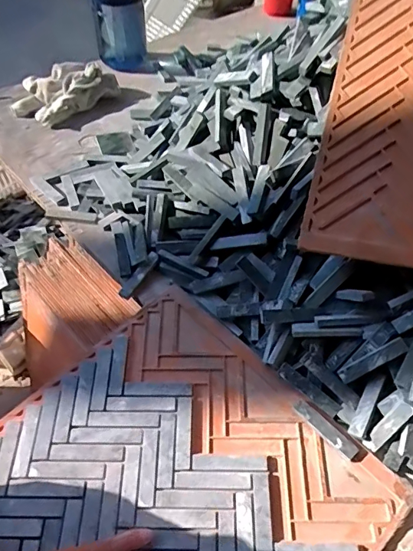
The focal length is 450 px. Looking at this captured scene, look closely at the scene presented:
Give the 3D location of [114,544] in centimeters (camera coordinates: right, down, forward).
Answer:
(-7.1, 20.8, 34.4)

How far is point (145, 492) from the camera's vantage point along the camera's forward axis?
37.6 cm

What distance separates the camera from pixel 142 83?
655mm

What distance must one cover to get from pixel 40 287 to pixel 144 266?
270 mm

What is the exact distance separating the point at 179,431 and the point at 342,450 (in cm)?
14.2

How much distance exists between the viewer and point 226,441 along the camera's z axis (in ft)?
1.317

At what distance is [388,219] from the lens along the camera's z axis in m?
0.374

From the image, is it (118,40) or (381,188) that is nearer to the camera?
(381,188)

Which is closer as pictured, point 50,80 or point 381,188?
point 381,188

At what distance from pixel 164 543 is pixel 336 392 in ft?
0.635

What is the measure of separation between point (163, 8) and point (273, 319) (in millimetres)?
845

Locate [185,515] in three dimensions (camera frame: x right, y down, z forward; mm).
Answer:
(-18, 196, 365)

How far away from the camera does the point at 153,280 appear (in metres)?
0.491

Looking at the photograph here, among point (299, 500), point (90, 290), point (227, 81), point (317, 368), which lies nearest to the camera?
point (299, 500)

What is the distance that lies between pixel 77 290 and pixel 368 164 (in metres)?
0.457

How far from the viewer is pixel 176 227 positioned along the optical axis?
1.654ft

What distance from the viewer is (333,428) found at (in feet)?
1.294

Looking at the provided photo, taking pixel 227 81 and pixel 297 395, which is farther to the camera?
pixel 227 81

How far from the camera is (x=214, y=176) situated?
48.2cm

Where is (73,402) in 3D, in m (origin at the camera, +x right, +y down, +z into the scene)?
(-0.124, 0.118, 0.416)

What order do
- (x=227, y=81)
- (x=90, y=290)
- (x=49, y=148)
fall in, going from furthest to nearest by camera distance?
(x=90, y=290)
(x=49, y=148)
(x=227, y=81)

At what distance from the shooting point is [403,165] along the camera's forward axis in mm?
380

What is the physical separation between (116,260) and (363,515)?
337 mm
